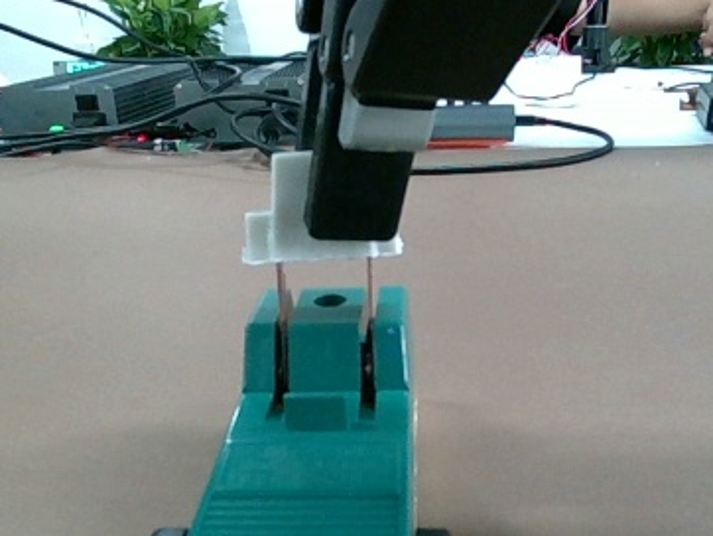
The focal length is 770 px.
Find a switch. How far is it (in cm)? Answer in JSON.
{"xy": [308, 495], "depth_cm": 15.3}
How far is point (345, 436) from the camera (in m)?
0.171
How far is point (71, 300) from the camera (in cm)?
34.3
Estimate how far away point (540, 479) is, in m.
0.206
